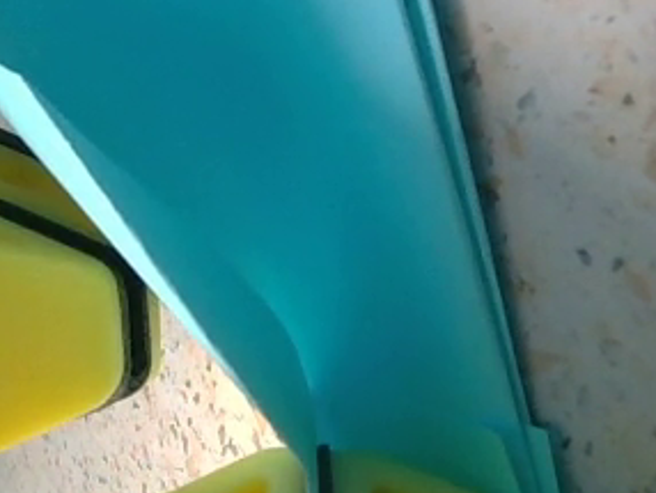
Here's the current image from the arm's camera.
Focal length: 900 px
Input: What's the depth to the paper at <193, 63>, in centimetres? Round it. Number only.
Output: 10
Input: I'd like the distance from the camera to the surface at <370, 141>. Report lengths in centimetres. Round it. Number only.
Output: 8
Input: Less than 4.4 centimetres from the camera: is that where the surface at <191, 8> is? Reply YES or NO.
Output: NO
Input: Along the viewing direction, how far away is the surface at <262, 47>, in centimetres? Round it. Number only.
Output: 9
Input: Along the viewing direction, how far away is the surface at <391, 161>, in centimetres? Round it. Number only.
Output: 8
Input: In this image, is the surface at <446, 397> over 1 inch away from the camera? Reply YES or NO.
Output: YES
